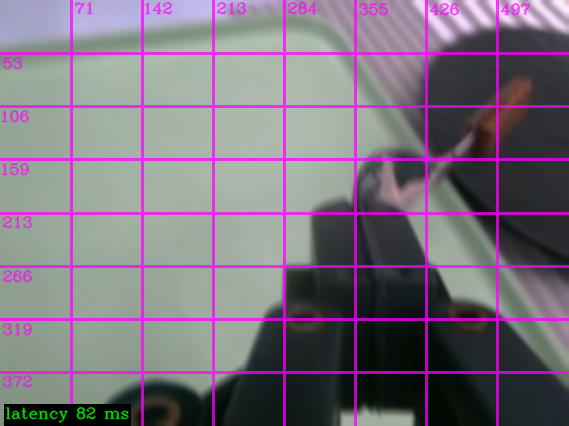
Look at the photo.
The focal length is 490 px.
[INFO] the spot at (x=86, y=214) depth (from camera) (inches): 9.6
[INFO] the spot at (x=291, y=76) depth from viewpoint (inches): 12.5
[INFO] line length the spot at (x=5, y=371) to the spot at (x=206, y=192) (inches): 4.6
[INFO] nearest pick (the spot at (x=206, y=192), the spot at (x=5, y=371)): spot at (x=5, y=371)
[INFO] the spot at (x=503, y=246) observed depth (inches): 10.0
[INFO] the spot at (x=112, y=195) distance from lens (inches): 9.9
